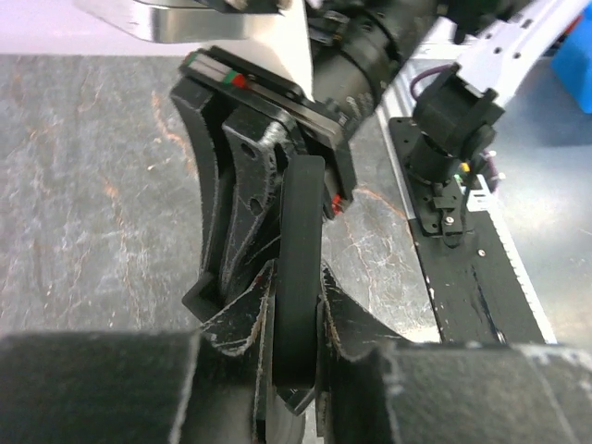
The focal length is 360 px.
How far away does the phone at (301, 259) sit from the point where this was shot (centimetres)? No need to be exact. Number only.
10
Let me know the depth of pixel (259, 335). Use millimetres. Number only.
80
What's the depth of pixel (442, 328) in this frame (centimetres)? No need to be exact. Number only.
39
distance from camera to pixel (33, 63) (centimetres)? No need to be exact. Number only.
55
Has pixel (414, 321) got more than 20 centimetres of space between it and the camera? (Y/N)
Y
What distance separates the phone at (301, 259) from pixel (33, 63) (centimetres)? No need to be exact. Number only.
66
